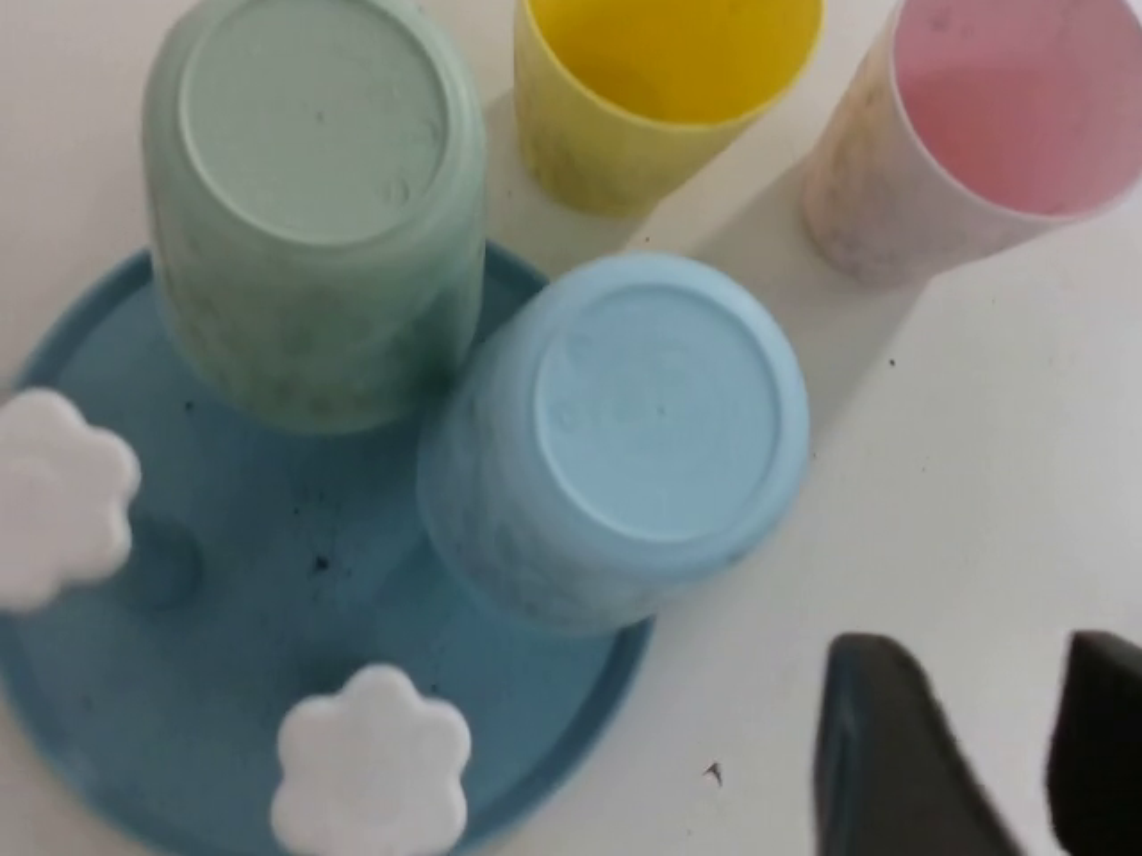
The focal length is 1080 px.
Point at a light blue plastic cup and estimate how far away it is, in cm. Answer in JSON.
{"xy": [616, 446], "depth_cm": 20.3}
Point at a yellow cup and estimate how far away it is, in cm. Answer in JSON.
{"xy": [636, 90], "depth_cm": 35.8}
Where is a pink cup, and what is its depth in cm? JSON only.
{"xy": [985, 129], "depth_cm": 34.1}
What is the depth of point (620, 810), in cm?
32.4
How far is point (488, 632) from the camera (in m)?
0.320
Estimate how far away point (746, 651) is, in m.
0.343
